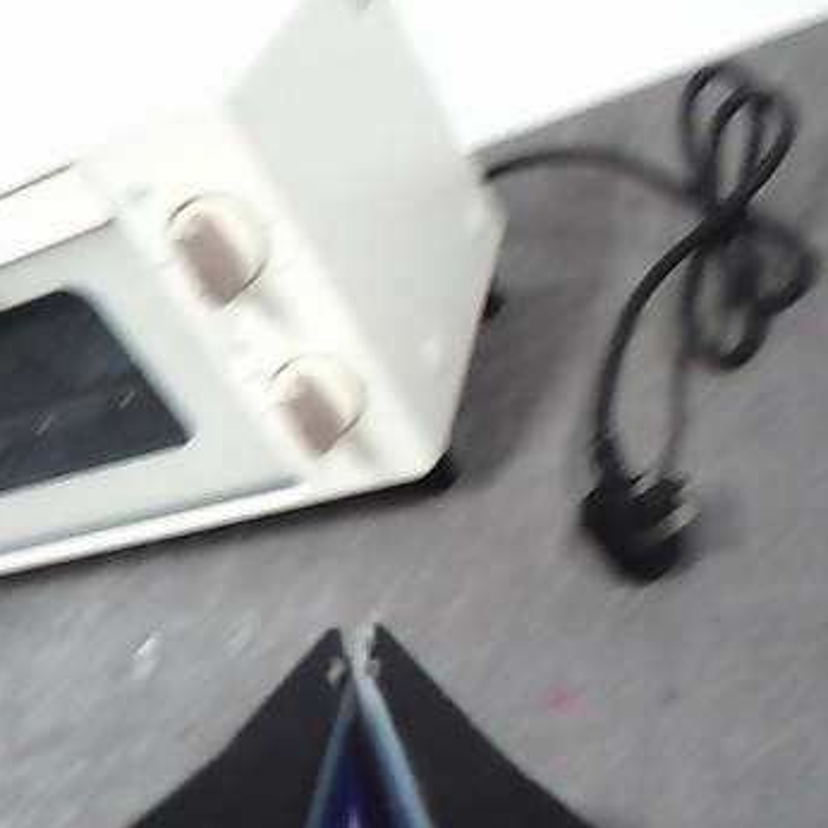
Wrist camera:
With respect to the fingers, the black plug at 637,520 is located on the right.
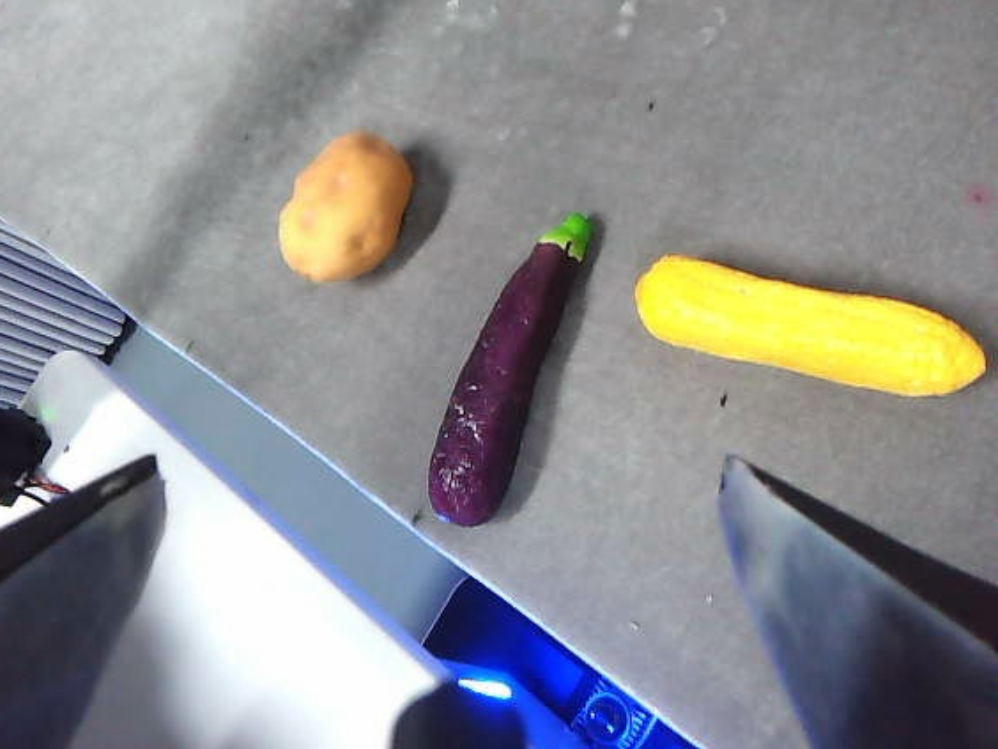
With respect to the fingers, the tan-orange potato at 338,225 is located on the left.
